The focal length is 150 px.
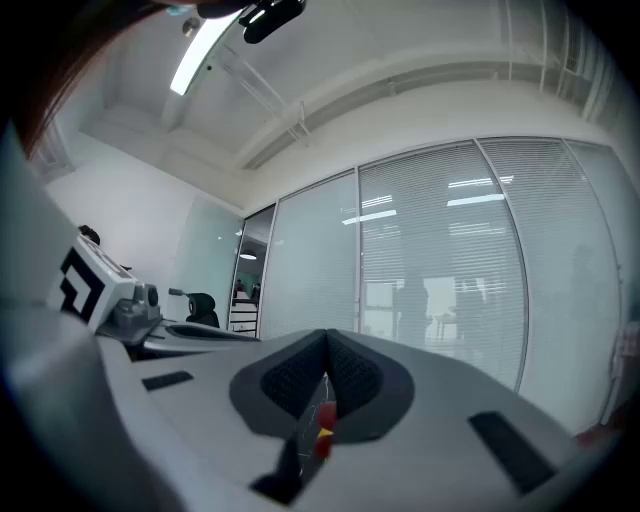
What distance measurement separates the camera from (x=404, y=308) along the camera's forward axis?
79.3 centimetres

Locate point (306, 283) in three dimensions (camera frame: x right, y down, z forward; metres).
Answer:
(-0.142, 0.241, 1.229)

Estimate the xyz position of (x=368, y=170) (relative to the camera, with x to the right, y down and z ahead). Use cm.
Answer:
(39.4, -73.9, 119.6)

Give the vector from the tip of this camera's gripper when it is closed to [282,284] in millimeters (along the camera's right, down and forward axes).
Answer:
(-379, 229, 1260)

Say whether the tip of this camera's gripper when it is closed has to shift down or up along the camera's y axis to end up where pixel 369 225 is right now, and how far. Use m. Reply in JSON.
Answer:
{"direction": "up", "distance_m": 0.266}

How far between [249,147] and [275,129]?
58.1 cm

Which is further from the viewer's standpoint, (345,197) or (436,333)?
(345,197)

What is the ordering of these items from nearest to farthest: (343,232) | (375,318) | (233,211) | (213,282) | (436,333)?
(436,333) → (375,318) → (343,232) → (213,282) → (233,211)

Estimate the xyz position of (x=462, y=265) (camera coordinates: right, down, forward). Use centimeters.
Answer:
(77.1, 6.1, 66.0)

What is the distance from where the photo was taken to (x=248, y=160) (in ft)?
7.34

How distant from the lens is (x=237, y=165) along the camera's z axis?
7.449 feet

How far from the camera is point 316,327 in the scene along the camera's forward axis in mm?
1072

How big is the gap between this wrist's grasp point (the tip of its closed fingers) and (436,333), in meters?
0.91

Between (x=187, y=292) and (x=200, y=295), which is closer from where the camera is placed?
(x=200, y=295)

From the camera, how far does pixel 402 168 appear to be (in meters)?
1.01

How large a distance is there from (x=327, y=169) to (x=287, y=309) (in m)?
1.45

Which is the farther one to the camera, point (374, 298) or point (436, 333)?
point (374, 298)

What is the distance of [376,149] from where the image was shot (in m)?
1.20

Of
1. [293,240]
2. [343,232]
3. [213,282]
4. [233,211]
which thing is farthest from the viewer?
[233,211]

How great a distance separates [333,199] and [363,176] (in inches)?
13.25

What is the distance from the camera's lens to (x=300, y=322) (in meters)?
1.16

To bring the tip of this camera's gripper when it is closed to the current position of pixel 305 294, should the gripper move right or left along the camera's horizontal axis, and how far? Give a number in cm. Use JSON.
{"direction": "left", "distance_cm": 14.2}

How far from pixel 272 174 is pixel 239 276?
5.618ft

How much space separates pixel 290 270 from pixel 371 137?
156.4 centimetres

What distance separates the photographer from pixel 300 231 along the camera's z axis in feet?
4.68

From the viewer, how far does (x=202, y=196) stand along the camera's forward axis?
67.07 inches

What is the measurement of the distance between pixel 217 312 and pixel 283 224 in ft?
4.92
